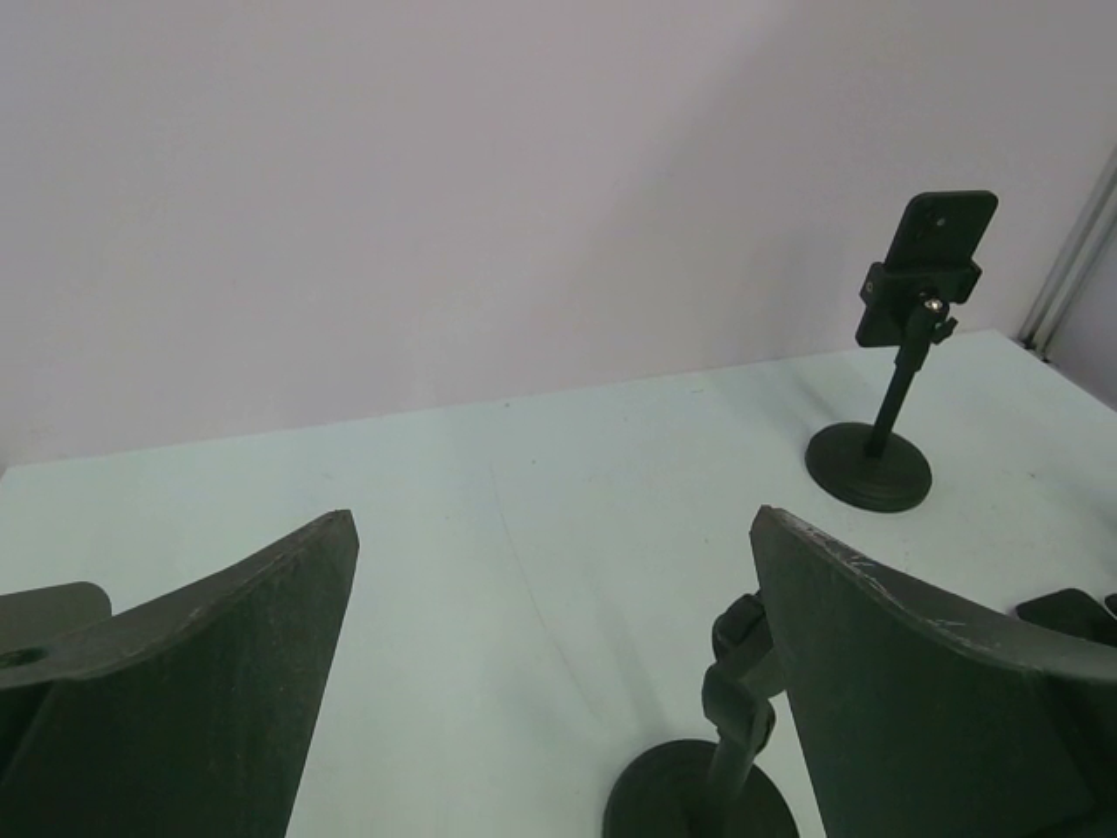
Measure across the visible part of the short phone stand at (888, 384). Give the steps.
True size ≈ 26.4 cm
Endpoints: (860, 506), (932, 195)
Size in pixels = √((932 - 860)² + (506 - 195)²) = 319 px
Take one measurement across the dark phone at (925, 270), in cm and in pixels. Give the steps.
True size ≈ 13.4 cm
Endpoints: (889, 344), (965, 192)
Size in pixels = √((965 - 889)² + (344 - 192)²) = 170 px
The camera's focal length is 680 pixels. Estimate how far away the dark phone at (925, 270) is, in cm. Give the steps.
Depth = focal length · true size / size in pixels = 680 · 13.4 / 170 = 53.6 cm
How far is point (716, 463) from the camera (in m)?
0.648
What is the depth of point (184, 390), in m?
0.619
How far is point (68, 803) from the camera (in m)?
0.065
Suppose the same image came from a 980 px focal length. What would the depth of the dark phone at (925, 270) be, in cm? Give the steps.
Depth = focal length · true size / size in pixels = 980 · 13.4 / 170 = 77.2 cm
